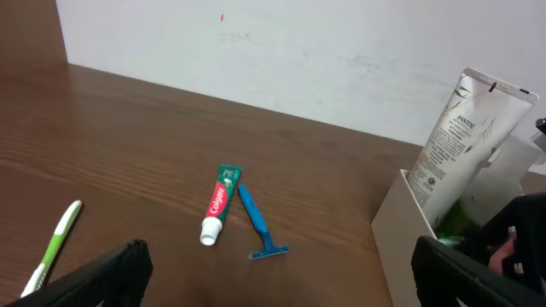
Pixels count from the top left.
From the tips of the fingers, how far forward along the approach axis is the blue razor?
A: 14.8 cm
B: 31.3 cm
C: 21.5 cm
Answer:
A
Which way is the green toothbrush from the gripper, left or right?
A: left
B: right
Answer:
A
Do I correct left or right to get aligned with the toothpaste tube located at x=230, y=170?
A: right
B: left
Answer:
B
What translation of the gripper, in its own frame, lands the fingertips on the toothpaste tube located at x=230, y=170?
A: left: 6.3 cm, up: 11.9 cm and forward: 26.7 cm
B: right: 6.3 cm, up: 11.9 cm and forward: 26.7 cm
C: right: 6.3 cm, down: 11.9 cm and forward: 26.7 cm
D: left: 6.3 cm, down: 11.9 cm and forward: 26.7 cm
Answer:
D
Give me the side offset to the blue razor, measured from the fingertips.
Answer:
left: 0.4 cm
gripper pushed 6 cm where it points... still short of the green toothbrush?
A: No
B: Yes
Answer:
B
